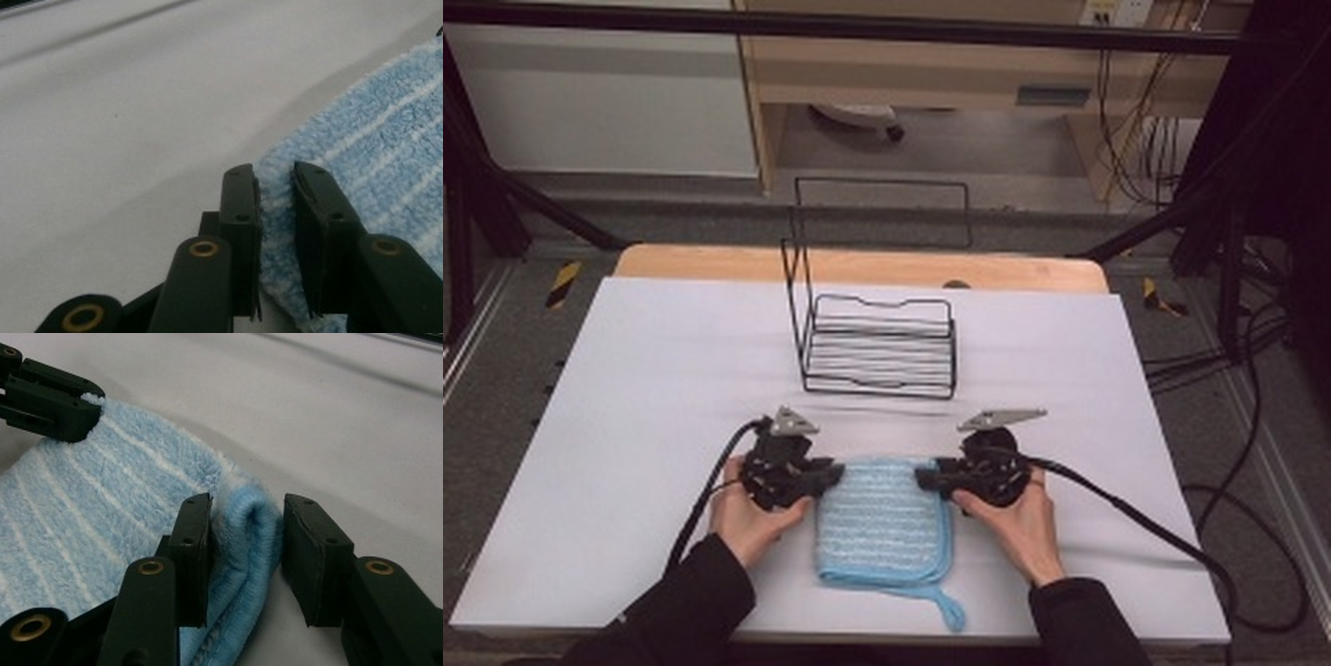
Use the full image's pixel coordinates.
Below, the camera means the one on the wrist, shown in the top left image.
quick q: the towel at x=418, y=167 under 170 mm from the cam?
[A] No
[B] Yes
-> B
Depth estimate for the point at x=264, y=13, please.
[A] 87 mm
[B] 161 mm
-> B
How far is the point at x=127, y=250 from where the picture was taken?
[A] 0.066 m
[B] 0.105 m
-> B
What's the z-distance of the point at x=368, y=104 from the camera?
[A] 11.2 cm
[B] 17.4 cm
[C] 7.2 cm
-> A
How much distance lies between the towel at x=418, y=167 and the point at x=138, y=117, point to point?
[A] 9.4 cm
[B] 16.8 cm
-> A
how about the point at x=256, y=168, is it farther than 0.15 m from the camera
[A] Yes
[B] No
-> B
